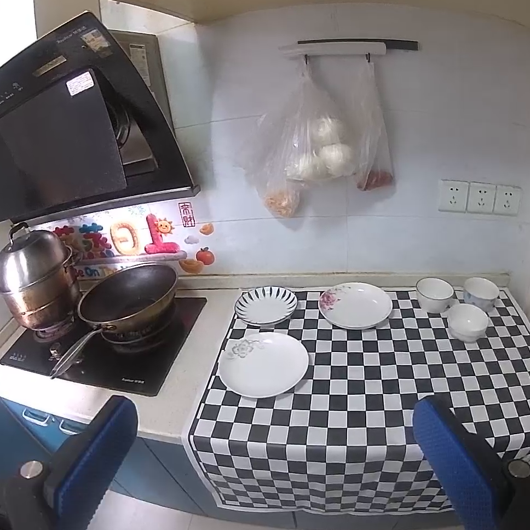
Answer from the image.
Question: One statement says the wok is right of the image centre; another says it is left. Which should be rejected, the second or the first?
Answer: The first.

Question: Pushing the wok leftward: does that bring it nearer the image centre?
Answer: No.

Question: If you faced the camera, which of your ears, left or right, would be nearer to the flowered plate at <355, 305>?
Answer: Left.

